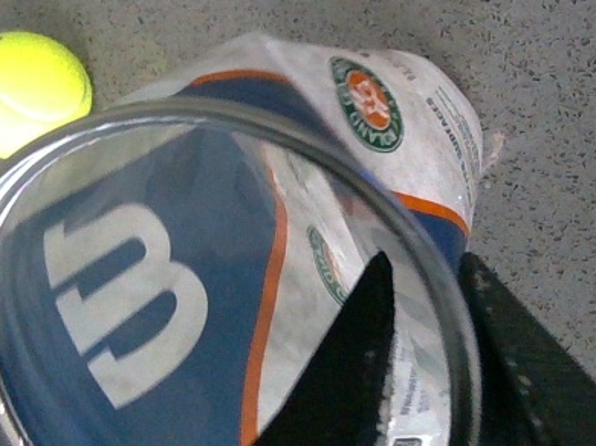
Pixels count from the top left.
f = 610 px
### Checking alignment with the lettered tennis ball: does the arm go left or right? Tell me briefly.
The lettered tennis ball? left.

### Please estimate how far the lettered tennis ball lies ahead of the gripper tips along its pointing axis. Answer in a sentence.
The lettered tennis ball is 0.200 m ahead.

